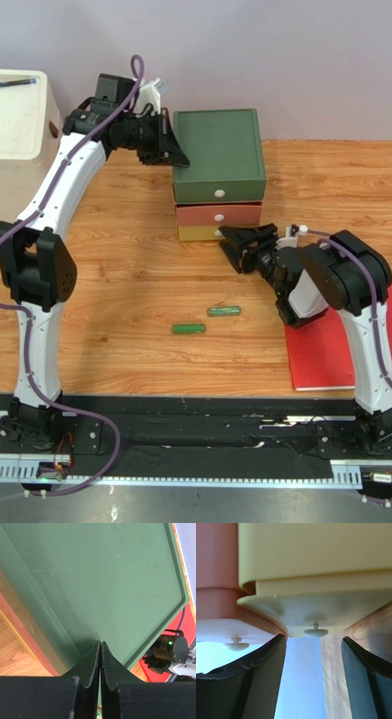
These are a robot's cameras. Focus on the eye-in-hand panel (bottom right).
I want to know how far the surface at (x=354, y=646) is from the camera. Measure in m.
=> 0.111 m
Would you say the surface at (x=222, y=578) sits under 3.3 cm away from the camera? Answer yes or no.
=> no
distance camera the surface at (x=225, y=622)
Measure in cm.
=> 8.0 cm
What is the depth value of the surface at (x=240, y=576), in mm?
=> 68 mm
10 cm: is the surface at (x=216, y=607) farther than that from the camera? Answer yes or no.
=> no
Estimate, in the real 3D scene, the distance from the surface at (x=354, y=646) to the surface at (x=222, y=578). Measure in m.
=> 0.085 m
